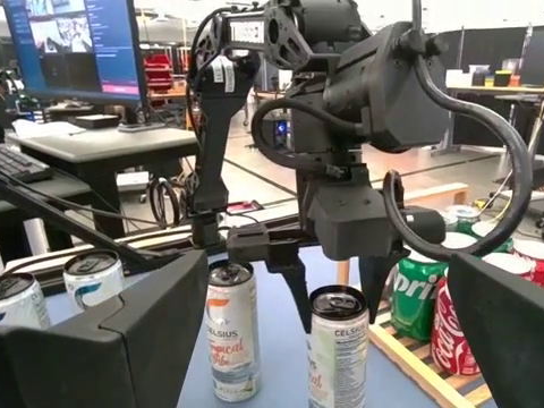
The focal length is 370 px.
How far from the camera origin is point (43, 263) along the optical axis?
70.8cm

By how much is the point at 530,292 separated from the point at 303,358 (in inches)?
17.22

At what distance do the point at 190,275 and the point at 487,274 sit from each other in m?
0.071

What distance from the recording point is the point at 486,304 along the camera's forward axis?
3.29 inches

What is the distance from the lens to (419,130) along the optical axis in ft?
0.750

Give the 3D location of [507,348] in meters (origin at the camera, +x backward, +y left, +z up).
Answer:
(-0.077, -0.052, -0.032)

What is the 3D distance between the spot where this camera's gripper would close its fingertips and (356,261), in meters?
0.609

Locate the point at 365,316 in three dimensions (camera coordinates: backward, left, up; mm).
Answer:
(-320, -83, -100)

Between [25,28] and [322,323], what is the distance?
1408 mm

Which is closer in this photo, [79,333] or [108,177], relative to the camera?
[79,333]

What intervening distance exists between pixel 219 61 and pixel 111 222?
0.678 meters

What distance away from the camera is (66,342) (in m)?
0.051

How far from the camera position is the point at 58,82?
122.9 centimetres

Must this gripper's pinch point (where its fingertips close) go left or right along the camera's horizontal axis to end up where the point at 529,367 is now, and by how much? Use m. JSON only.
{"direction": "right", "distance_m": 0.034}

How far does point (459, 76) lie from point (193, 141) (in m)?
4.337

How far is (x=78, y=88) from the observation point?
3.837 feet

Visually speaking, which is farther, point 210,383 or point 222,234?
point 222,234

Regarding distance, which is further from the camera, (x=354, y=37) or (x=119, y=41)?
(x=119, y=41)

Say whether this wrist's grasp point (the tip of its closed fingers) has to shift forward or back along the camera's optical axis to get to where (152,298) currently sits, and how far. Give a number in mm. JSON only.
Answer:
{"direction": "back", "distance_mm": 32}

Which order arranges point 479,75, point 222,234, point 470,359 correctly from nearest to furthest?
point 470,359 < point 222,234 < point 479,75

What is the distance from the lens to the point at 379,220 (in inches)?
9.91

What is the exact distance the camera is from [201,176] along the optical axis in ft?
2.182

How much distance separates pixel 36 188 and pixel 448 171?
155.37 inches

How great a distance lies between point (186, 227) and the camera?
0.834 meters

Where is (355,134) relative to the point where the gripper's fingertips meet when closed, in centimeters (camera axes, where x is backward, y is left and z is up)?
(-14.5, -4.0, 6.8)

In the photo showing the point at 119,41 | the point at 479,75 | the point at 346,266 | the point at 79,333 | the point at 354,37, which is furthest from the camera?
the point at 479,75

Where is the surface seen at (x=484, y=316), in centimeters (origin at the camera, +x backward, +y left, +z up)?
(-8.5, -5.1, -2.7)
